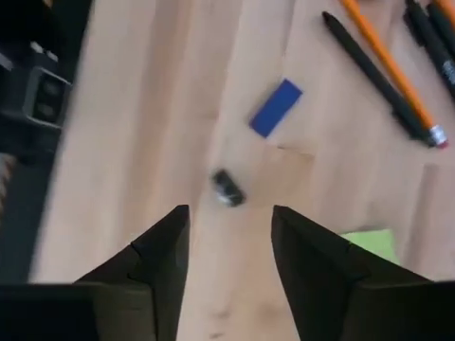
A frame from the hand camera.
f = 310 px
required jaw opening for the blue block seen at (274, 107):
19 millimetres
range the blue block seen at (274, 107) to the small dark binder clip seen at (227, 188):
80 millimetres
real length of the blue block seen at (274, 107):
51 millimetres
